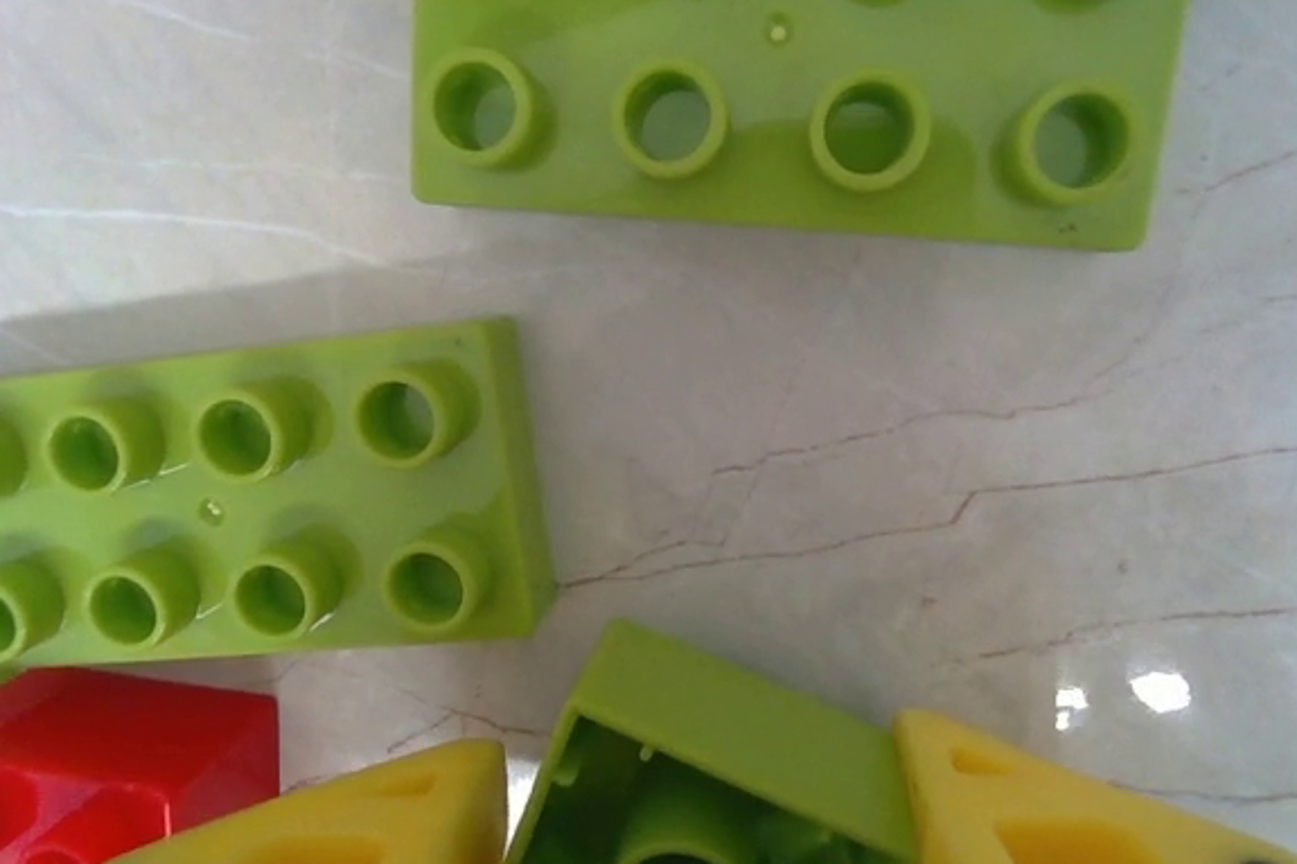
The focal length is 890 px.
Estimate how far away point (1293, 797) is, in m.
0.09
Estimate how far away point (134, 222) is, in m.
0.09
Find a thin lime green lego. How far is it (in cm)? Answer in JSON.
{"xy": [939, 66], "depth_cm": 7.2}
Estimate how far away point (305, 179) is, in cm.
9.0
